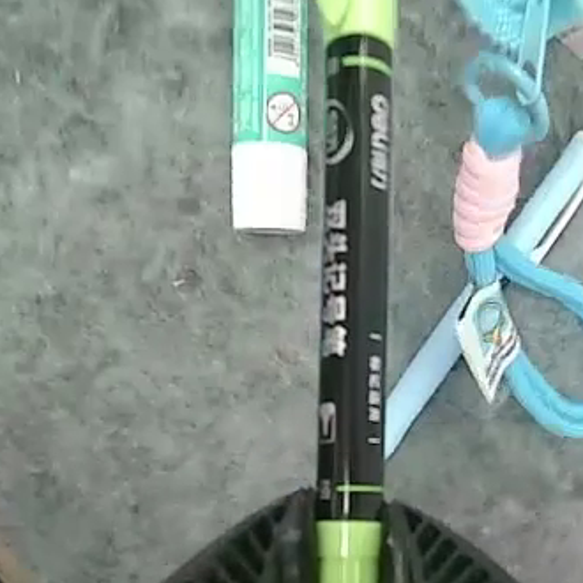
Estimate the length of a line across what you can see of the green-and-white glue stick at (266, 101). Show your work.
Physical span: about 1.9 cm
Endpoints: (231, 101), (305, 102)
Span in pixels = sqrt((305 - 231)^2 + (102 - 101)^2) = 74 px
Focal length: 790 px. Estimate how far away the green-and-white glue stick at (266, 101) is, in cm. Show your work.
Distance = focal length * physical span / span in pixels = 790 * 1.9 / 74 = 20.3 cm
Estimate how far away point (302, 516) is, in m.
0.127
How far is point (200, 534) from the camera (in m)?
0.225
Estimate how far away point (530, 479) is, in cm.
26.5
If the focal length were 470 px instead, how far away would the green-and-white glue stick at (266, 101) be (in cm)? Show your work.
Distance = focal length * physical span / span in pixels = 470 * 1.9 / 74 = 12.1 cm
